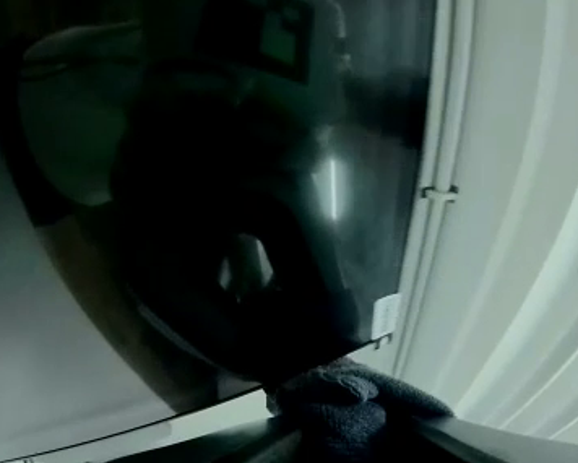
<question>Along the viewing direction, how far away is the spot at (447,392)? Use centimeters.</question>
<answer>94.8 centimeters</answer>
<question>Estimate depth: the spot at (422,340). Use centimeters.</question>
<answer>84.9 centimeters</answer>
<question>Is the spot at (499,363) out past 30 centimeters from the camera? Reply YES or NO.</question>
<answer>YES</answer>
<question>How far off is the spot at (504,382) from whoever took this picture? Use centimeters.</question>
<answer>66.9 centimeters</answer>
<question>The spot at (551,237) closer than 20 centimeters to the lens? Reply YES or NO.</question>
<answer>NO</answer>
